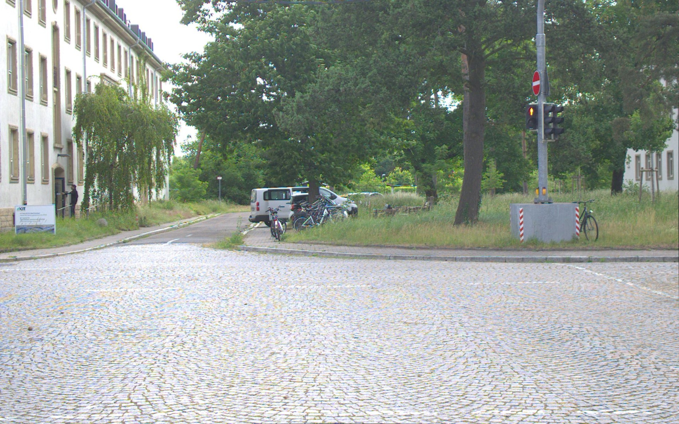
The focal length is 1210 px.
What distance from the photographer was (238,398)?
8932 mm

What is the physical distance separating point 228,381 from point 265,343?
97.4 inches

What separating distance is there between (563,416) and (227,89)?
137 feet

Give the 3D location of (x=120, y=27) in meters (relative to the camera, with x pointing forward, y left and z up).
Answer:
(73.10, 13.06, 10.81)

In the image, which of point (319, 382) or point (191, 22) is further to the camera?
point (191, 22)

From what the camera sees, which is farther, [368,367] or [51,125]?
[51,125]

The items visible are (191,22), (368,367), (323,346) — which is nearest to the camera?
(368,367)

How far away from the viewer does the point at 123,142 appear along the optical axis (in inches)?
2376

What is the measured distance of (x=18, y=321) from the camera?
1519 centimetres

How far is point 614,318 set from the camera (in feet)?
47.4

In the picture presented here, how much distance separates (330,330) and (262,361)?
2.53 metres

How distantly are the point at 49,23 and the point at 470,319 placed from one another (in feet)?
138

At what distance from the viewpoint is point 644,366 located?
10.5 m

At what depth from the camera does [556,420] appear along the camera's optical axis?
26.7 ft

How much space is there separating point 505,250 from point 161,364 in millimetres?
18694

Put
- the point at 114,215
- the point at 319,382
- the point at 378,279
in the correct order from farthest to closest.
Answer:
the point at 114,215
the point at 378,279
the point at 319,382

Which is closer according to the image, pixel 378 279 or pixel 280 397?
pixel 280 397

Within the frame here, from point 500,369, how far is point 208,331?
4051 mm

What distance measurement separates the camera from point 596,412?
8407 millimetres

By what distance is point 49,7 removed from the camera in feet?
174

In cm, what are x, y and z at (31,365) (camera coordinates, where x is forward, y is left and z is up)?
(1114, 281, -144)

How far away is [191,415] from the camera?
27.7 feet

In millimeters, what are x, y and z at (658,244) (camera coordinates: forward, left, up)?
(27866, -7384, -846)
